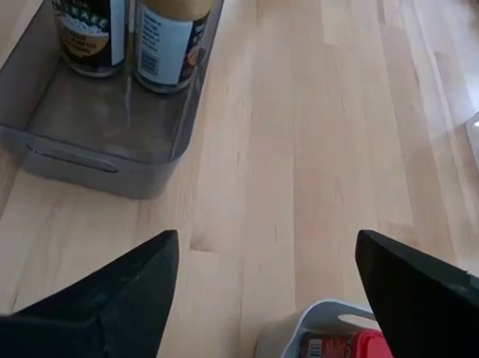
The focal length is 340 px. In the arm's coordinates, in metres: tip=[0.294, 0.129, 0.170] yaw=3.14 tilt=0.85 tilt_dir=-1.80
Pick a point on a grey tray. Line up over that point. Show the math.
Grey tray: at (95, 133)
Spot straight below the gripper: (193, 311)
Gap right in the picture ≈ -0.096 m
Gap up in the picture ≈ 0.145 m
Picture right, in the arm's axes = (cos(yaw), sin(yaw)) = (cos(3.14), sin(3.14)) = (-1.000, 0.002)
Picture up, in the arm's axes = (-sin(yaw), cos(yaw)) = (-0.002, -1.000)
Move = gap right * picture right + gap up * picture up = -0.096 * (-1.000, 0.002) + 0.145 * (-0.002, -1.000) = (0.096, -0.145) m
Goal = tip + move = (0.294, 0.129) + (0.096, -0.145) = (0.390, -0.016) m
Length of the move = sqrt(0.096^2 + (-0.145)^2) = 0.174 m
Already lined up (within 0.02 m)? 0.174 >= 0.02, so no
